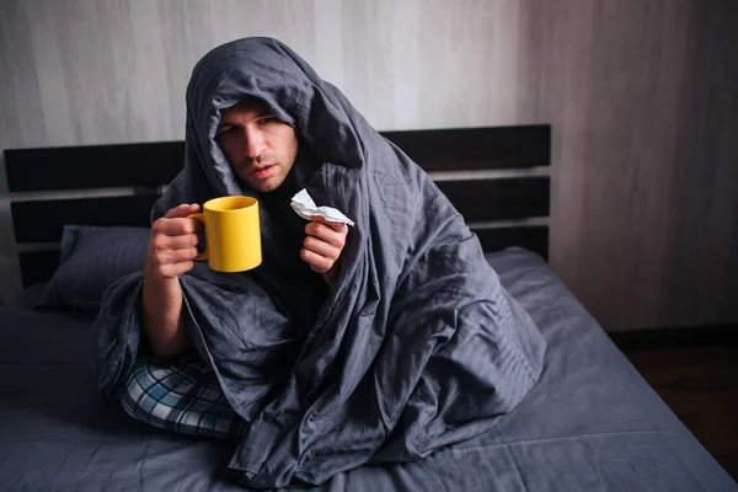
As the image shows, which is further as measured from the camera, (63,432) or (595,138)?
(595,138)

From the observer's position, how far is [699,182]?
2414 mm

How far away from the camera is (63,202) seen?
86.5 inches

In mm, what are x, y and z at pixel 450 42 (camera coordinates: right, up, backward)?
(269, 670, -2199)

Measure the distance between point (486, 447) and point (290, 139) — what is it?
0.71 metres

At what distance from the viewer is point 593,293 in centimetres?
254

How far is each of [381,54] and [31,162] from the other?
119 centimetres

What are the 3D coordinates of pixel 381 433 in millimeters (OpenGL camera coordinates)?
(24, -351, -1252)

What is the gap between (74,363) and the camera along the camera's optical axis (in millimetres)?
1654

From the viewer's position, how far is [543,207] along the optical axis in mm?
2334

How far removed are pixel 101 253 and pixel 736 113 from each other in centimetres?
217

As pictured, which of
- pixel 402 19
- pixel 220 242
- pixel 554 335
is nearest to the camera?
pixel 220 242

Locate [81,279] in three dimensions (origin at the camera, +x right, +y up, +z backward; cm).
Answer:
(-84, -10, -195)

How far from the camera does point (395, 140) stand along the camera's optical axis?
7.30 ft

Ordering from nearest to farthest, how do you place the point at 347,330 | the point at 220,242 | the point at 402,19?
1. the point at 220,242
2. the point at 347,330
3. the point at 402,19

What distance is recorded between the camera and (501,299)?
1459 mm

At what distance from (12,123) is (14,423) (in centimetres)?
116

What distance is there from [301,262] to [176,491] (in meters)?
0.50

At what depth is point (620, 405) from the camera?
1.40m

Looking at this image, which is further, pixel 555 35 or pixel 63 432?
pixel 555 35

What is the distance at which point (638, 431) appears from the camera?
1.30m

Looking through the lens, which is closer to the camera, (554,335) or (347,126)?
(347,126)

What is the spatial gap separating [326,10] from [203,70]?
0.96 metres
